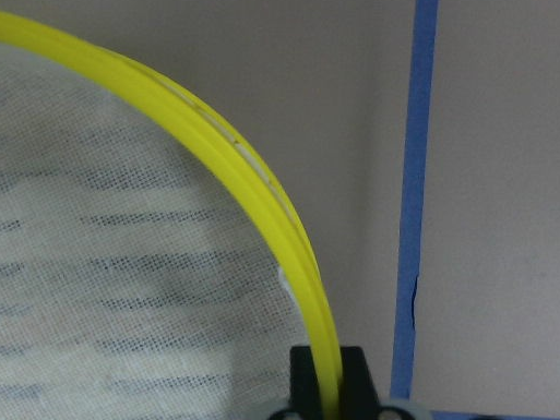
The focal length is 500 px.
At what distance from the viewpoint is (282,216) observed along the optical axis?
5.16 inches

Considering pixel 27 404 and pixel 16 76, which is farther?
pixel 27 404

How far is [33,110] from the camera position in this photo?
153mm

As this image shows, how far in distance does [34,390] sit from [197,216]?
80mm

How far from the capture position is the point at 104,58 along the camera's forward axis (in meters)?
0.121

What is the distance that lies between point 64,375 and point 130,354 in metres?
0.023

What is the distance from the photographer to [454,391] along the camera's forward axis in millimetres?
238

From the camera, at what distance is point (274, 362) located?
165mm

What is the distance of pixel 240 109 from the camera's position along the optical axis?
226 millimetres

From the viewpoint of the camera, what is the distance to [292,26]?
22.1cm

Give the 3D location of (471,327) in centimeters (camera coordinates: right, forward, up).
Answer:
(8.9, 23.4, -5.5)

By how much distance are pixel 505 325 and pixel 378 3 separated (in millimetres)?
158

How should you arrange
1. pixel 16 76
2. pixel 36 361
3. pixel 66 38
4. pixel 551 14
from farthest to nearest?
pixel 551 14 → pixel 36 361 → pixel 16 76 → pixel 66 38

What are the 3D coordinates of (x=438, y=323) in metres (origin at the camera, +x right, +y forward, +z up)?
(0.073, 0.235, -0.053)

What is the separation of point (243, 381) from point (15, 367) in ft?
0.247

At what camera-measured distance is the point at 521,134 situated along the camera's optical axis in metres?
0.224

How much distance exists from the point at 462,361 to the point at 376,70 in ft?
0.461

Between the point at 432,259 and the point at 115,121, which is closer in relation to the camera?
the point at 115,121

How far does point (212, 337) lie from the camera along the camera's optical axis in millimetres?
168

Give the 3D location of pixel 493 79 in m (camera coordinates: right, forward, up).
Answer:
(0.096, 0.221, 0.059)

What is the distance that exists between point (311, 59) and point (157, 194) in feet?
0.338

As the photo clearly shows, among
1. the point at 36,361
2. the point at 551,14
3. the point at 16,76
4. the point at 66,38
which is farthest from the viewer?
the point at 551,14

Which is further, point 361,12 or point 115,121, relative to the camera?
point 361,12
